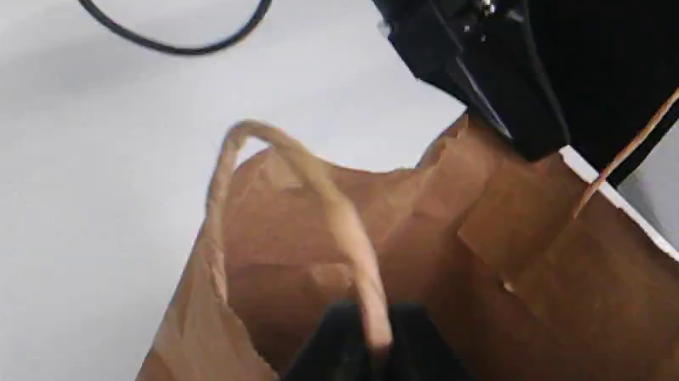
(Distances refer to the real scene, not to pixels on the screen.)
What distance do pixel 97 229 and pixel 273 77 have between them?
238mm

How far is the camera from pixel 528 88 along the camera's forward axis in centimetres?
33.4

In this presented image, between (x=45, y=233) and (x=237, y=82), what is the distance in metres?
0.23

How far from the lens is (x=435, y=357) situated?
0.10 meters

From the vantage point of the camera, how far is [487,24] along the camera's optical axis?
342 millimetres

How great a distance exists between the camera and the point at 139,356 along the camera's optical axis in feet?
1.81

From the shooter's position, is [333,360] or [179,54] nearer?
[333,360]

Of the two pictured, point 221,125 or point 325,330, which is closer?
point 325,330

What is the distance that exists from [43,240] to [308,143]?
240 millimetres

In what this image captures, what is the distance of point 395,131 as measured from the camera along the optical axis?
0.73m

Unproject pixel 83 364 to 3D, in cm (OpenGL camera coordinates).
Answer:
(-17.9, -12.2, -54.4)

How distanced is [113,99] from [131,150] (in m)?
0.07

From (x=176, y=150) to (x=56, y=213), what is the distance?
11.5cm

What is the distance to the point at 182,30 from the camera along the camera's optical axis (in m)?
0.79

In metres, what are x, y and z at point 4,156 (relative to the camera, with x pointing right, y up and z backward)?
(-0.281, 0.029, -0.657)

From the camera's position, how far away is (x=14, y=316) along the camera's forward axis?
56.3cm

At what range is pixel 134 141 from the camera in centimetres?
68.4

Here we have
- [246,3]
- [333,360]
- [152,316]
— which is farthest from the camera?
[246,3]

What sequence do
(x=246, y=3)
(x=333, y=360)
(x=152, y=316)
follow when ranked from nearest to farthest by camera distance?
1. (x=333, y=360)
2. (x=152, y=316)
3. (x=246, y=3)

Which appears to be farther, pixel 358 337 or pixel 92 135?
pixel 92 135

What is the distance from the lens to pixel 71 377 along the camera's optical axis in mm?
537

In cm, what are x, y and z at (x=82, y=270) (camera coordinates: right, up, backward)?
(-19.6, -6.2, -59.3)

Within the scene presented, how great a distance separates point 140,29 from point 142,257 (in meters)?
0.28
